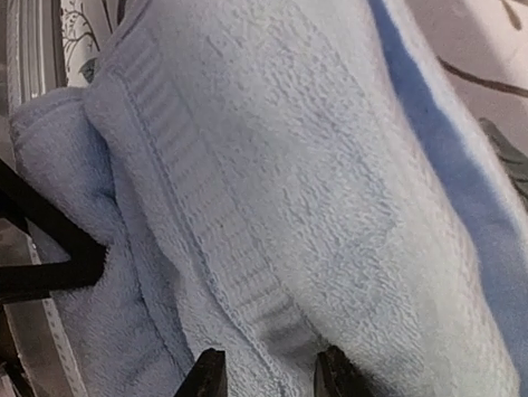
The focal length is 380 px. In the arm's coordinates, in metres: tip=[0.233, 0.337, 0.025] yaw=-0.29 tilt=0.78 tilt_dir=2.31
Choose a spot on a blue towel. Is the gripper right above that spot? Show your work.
Blue towel: at (268, 117)
Going straight down, the gripper lands at: (278, 359)
Gap right in the picture ≈ 0.000 m
Gap up in the picture ≈ 0.065 m
Picture right, in the arm's axes = (cos(yaw), sin(yaw)) = (cos(-0.29), sin(-0.29)) = (0.958, -0.286)
Picture up, in the arm's axes = (-sin(yaw), cos(yaw)) = (0.286, 0.958)
Move = gap right × picture right + gap up × picture up = 0.000 × (0.958, -0.286) + 0.065 × (0.286, 0.958) = (0.019, 0.062) m
Target = tip + move = (0.233, 0.337) + (0.019, 0.062) = (0.252, 0.399) m
Distance to move = √(0.019² + 0.062²) = 0.065 m
Lined up (within 0.02 m)? 0.065 ≥ 0.02, so no
